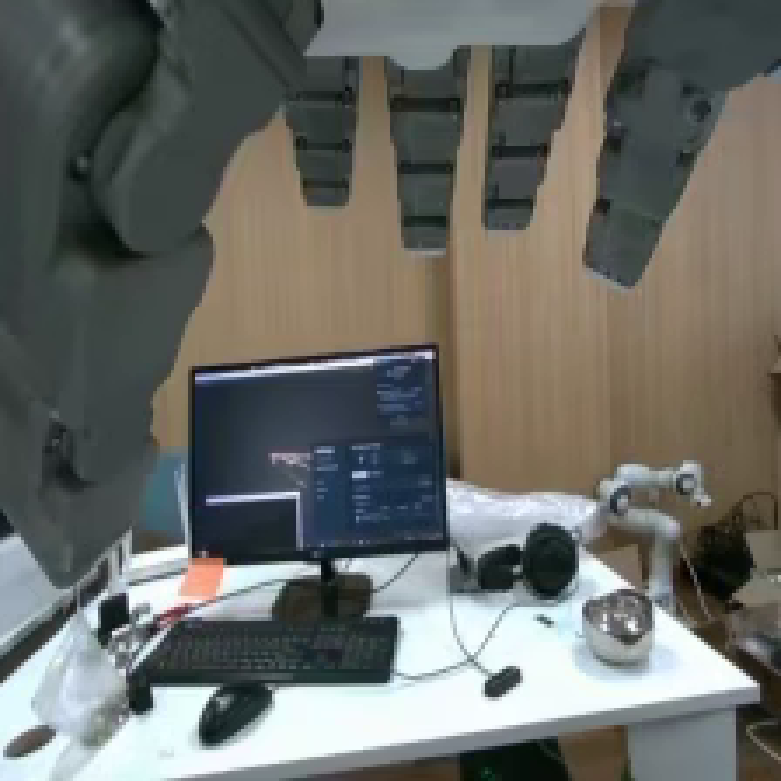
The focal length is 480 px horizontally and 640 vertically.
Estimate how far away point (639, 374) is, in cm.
291.3
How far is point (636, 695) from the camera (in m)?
0.69
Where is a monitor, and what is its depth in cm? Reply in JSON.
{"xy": [319, 458], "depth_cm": 101.7}
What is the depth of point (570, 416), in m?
2.58
